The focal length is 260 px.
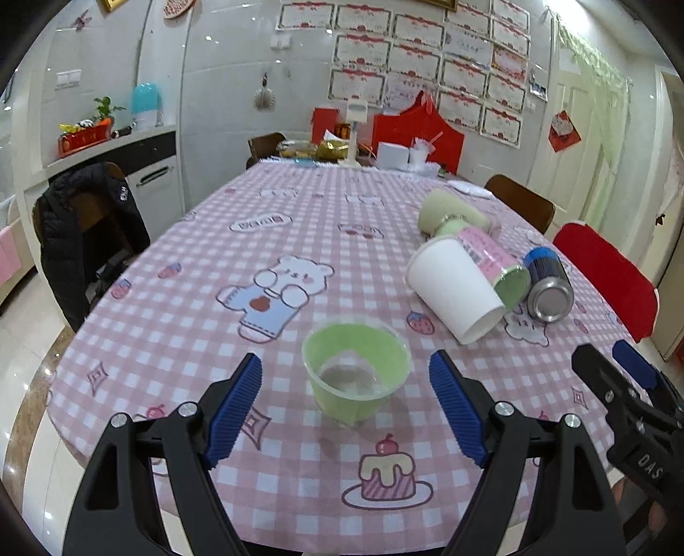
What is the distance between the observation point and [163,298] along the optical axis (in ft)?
0.72

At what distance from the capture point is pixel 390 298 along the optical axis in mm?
265

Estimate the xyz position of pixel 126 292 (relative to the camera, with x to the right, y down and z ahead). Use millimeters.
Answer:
(-235, 7, 213)

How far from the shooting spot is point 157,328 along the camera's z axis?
7.38 inches

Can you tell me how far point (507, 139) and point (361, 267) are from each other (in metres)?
1.42

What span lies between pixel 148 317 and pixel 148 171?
120.4 centimetres

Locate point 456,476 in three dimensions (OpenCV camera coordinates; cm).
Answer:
(7.2, 12.1, 12.4)

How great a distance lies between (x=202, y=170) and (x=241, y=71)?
1.949 ft

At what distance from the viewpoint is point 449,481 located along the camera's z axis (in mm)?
121

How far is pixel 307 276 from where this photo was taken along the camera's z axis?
0.913 ft

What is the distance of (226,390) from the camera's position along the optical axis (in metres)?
0.08

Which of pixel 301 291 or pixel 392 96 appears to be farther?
pixel 392 96

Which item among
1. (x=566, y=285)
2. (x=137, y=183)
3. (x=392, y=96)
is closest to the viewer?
(x=566, y=285)

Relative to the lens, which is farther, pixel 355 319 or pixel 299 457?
pixel 355 319

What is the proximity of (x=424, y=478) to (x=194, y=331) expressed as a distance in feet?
0.67

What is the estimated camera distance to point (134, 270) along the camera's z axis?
24.4 centimetres

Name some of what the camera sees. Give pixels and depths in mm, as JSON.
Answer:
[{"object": "green cup", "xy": [357, 372], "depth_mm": 187}, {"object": "desk", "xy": [179, 273], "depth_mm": 252}]

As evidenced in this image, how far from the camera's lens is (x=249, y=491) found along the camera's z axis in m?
0.11
